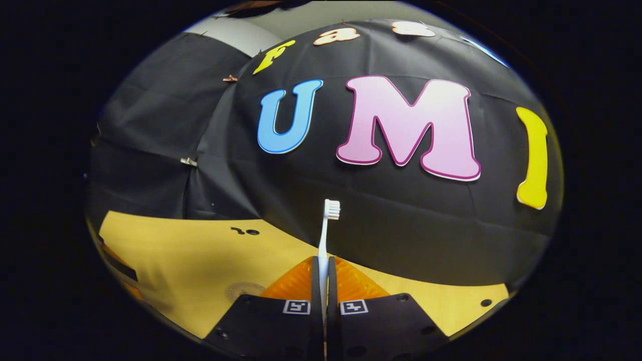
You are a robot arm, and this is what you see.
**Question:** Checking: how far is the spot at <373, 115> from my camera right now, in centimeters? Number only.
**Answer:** 35.4

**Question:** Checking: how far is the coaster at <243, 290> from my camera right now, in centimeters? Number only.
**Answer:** 22.5

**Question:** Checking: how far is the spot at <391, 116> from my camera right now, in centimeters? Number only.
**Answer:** 32.6

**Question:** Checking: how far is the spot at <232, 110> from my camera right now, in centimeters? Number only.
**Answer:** 79.1

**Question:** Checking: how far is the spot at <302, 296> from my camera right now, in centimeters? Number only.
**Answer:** 7.0

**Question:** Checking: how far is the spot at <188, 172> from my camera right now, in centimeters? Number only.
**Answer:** 74.1

